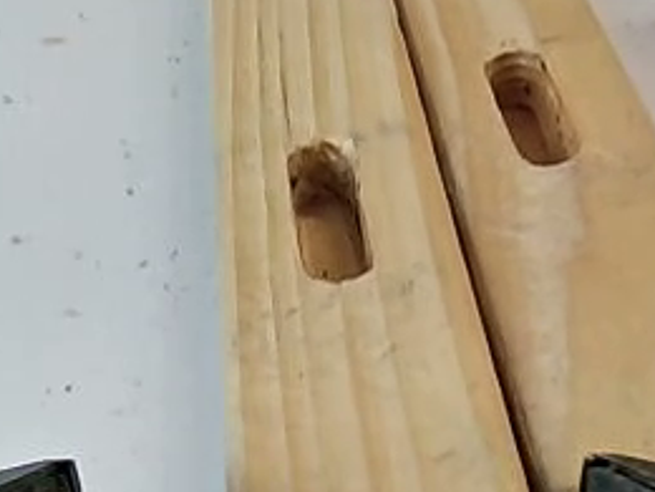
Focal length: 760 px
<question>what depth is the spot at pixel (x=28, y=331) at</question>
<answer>145 mm</answer>
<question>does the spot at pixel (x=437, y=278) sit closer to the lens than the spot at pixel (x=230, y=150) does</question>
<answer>yes</answer>
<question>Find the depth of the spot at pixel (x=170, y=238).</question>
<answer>164 mm</answer>
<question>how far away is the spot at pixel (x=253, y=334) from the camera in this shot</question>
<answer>118 mm</answer>
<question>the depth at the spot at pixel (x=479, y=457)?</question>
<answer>98 mm</answer>
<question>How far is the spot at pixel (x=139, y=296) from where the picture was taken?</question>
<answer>153 mm</answer>
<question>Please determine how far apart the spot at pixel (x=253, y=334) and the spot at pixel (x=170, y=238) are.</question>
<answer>54 mm</answer>
